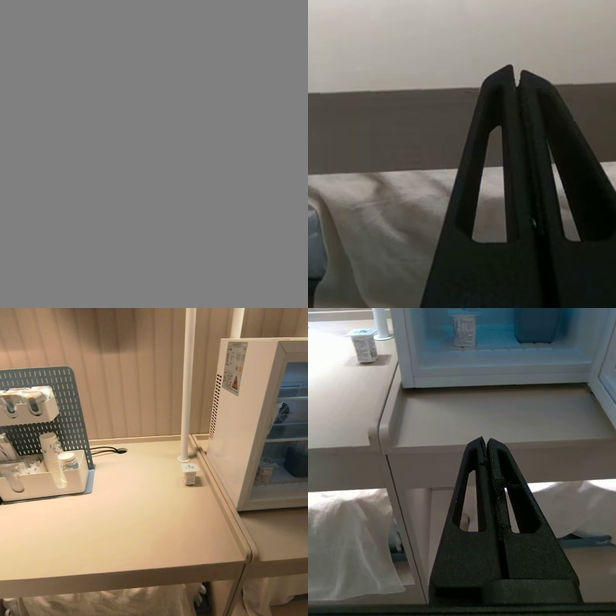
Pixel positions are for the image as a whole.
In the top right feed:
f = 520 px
Say which is nearer to the lens: pixel column 416, row 255 or pixel column 310, row 63.
pixel column 310, row 63

Give me the direct distance from pixel column 338, row 165 to pixel column 310, row 63. Give it in centimeters.
approx. 9.2 cm

Give an estimate of the distance between pixel column 418, row 155 and pixel column 576, row 98. Give it in centimeters.
approx. 13.8 cm

I want to know how far pixel column 338, row 165 is from the camera. Give it in centimeters.
approx. 44.3 cm

Pixel column 373, row 162 is how far from pixel column 416, row 255? Give it in centimeters.
approx. 33.4 cm

